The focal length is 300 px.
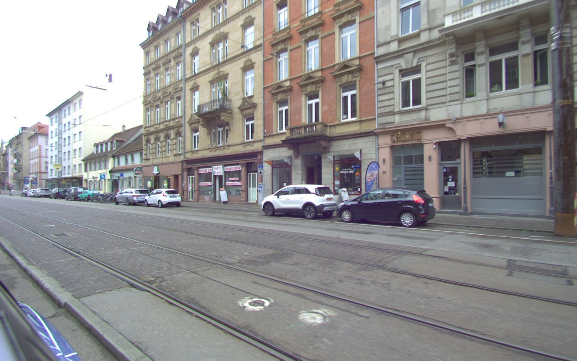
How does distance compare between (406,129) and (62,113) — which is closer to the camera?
(406,129)

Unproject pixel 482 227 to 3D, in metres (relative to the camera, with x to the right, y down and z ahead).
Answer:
(6.33, 1.48, 9.57)

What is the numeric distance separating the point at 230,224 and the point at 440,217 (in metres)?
8.47

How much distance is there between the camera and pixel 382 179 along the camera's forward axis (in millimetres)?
16309

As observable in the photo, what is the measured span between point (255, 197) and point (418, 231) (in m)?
15.9

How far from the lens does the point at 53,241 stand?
7720 mm

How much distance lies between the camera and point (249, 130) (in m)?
24.0

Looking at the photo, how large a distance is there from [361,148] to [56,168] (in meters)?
66.9

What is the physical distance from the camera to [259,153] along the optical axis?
891 inches

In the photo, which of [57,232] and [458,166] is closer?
[57,232]

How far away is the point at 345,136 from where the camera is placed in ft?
58.7

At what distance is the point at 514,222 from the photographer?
10320 millimetres

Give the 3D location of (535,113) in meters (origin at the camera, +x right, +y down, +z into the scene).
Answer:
(10.04, -2.54, 11.95)

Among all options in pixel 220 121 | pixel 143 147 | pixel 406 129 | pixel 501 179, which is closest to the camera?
pixel 501 179

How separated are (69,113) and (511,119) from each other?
6948cm

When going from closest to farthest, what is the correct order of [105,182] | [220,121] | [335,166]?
[335,166]
[220,121]
[105,182]

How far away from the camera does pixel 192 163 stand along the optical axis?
29216 mm

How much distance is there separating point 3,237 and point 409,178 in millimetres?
16234

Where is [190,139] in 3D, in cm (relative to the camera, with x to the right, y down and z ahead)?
(-922, -388, 2955)

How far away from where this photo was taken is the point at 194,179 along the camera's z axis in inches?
1213

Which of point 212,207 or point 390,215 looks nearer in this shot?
point 390,215

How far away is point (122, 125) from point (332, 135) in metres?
52.4

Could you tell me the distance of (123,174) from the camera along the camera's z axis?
112 feet
